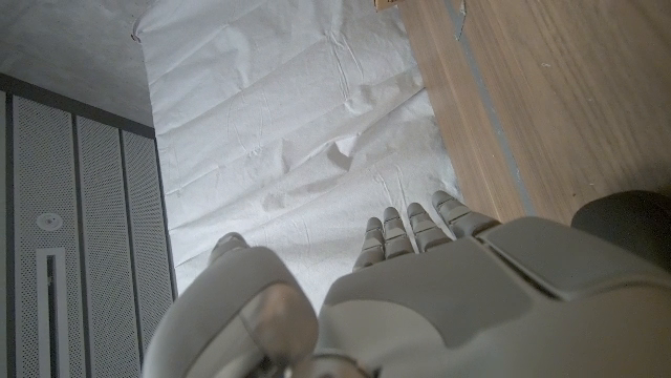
### Quick one: depth of point (377, 114)?
Looks like 0.587 m.

### Can you tell how far point (468, 33) is from the camera?
It's about 0.265 m away.

### Need depth of point (296, 256) from the camera.
Depth: 0.609 m.

### What's the camera depth reading for point (295, 144)?
Depth: 0.658 m.

### Calculate the distance from point (76, 112) to point (296, 256).
Close to 1.420 m.

